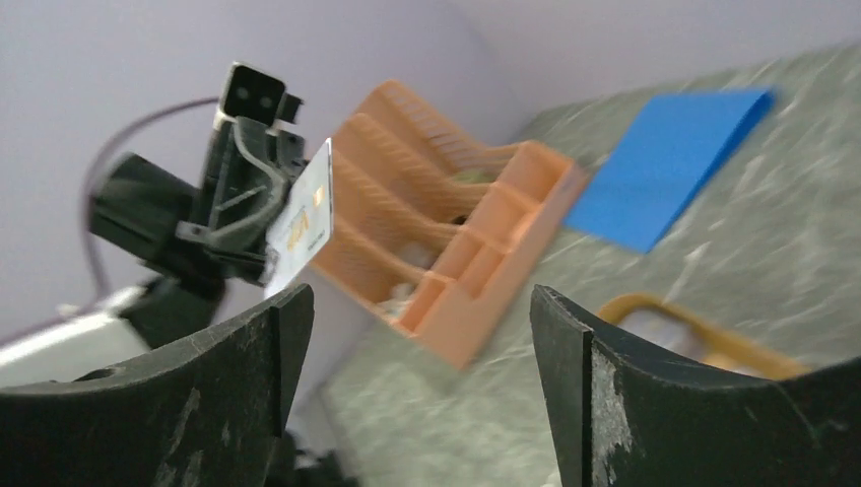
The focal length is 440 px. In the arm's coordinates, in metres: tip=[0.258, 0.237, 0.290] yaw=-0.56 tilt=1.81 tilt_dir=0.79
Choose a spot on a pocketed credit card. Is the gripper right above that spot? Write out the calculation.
Pocketed credit card: pixel (303, 227)
Spot straight below the gripper: below the image
Gap right in the image ≈ -0.052 m
Gap up in the image ≈ 0.066 m
Image right, in the arm's axes = (cos(yaw), sin(yaw)) = (cos(-0.56), sin(-0.56)) = (0.847, -0.531)
Image up, in the arm's axes = (-sin(yaw), cos(yaw)) = (0.531, 0.847)
Move = gap right * image right + gap up * image up = -0.052 * (0.847, -0.531) + 0.066 * (0.531, 0.847) = (-0.009, 0.084) m
New position = tip + move = (0.258, 0.237) + (-0.009, 0.084) = (0.249, 0.321) m
Length of the move = sqrt((-0.009)^2 + 0.084^2) = 0.084 m
Lined up (within 0.02 m)? 0.084 >= 0.02, so no
